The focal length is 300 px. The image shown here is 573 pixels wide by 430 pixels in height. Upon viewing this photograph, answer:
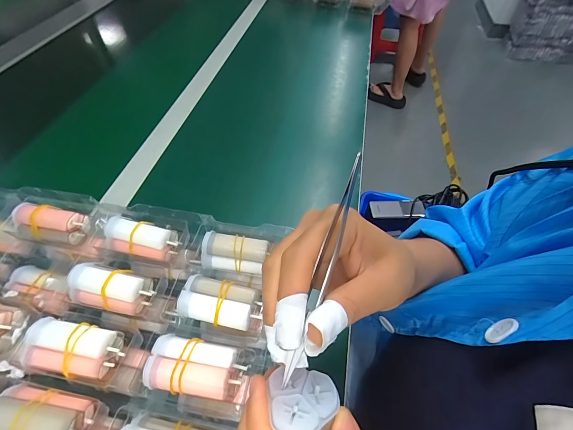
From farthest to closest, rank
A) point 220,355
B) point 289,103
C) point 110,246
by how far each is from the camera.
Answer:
1. point 289,103
2. point 110,246
3. point 220,355

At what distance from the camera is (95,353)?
0.733 feet

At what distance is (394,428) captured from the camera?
8.69 inches

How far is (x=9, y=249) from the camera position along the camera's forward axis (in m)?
0.315

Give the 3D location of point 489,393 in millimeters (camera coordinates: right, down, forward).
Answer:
(118, 103, 176)

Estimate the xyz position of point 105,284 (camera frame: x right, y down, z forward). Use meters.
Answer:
(-0.151, 0.058, 0.253)

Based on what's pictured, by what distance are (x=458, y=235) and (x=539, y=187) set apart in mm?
72

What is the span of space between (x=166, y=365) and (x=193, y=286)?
0.199 ft

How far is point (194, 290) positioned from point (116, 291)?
0.066 m

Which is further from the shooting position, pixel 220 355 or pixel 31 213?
pixel 31 213

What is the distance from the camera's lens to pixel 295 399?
150mm

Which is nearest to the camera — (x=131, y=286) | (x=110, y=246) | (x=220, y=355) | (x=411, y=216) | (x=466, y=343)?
(x=466, y=343)

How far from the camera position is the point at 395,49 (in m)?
2.239

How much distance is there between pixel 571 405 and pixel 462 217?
0.167 metres

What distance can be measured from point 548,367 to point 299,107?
764mm

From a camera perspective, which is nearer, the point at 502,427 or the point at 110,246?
the point at 502,427

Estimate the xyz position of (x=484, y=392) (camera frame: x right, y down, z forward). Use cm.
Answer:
(11.6, 10.4, 17.8)

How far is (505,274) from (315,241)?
121mm

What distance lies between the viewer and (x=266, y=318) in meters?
0.161

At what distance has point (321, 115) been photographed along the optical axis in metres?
0.846

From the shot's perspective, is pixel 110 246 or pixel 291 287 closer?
pixel 291 287

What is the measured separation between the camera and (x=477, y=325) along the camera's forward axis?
0.199m

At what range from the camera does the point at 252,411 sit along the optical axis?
14.6 cm
